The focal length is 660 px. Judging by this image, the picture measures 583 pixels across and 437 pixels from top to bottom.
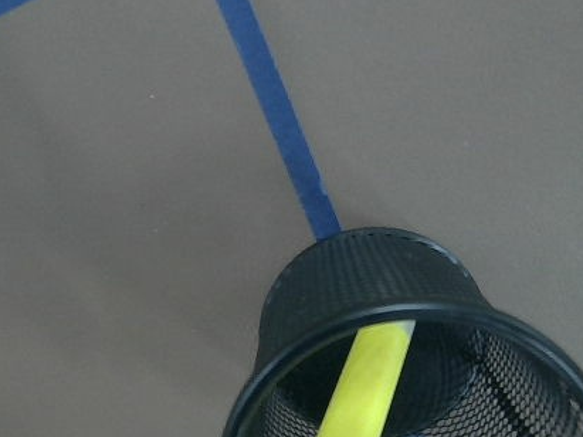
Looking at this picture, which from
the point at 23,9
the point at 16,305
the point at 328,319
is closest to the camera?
the point at 328,319

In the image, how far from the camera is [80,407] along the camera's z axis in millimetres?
251

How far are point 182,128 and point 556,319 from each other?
0.492 ft

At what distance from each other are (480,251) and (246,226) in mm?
83

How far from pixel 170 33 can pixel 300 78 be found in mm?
46

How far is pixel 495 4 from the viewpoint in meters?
0.220

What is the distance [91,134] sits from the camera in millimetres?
231

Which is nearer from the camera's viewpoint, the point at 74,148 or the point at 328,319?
the point at 328,319

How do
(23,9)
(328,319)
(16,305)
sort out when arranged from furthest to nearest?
(16,305), (23,9), (328,319)

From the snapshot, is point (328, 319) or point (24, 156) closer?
point (328, 319)

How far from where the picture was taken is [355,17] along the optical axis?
0.727ft

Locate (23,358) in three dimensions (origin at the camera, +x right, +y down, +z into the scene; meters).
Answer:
(-0.103, 0.054, 0.247)

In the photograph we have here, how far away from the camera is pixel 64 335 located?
245 millimetres

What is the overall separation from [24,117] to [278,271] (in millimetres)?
105

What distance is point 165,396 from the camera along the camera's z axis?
0.818 ft

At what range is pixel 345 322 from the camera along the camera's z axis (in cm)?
15.0

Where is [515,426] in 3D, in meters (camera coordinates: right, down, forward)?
(0.072, 0.067, 0.212)

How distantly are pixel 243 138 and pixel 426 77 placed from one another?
0.212ft

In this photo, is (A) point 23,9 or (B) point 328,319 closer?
(B) point 328,319

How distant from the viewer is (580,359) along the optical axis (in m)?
0.243

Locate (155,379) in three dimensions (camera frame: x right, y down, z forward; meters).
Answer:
(-0.052, 0.062, 0.248)

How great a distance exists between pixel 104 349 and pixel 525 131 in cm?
17.1

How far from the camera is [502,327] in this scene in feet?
0.494
